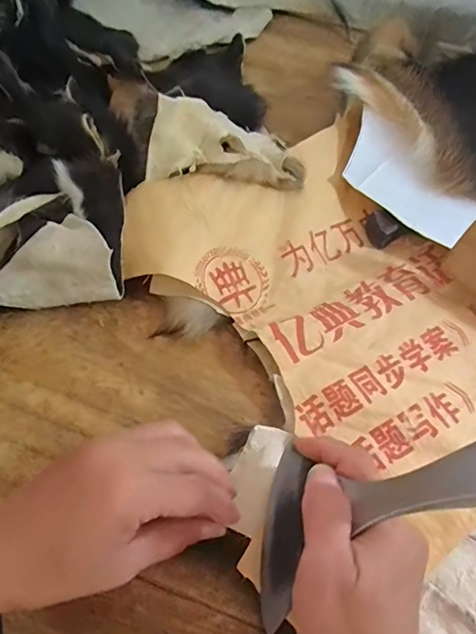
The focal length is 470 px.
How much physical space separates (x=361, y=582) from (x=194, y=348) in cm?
18.1

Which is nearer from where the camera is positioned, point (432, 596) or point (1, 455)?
point (432, 596)

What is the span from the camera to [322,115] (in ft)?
1.532

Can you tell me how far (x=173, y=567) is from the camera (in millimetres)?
272

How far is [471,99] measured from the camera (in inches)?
16.06

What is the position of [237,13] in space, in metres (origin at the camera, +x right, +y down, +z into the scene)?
(0.000, -0.327, 0.508)

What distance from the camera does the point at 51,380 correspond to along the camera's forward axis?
0.321 m

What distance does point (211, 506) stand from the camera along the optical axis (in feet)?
0.769

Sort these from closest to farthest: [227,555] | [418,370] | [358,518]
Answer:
[358,518], [227,555], [418,370]

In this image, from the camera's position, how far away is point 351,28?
0.521 metres

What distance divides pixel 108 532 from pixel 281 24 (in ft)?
1.744

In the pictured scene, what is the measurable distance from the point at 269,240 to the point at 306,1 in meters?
0.328

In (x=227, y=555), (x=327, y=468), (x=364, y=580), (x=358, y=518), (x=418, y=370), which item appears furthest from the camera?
(x=418, y=370)

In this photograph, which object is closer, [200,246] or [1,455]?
[1,455]

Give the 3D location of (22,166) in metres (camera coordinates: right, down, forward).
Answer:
(-0.168, -0.118, 0.370)

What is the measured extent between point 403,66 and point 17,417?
1.422ft

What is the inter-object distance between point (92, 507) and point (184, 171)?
243 millimetres

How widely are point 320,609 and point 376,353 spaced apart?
16.7 centimetres

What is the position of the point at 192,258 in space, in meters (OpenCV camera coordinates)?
(-0.033, -0.042, 0.338)

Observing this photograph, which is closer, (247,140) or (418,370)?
(418,370)

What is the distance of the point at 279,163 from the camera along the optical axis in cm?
37.5

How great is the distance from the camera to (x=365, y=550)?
20.5 centimetres

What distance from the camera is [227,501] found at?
0.811ft
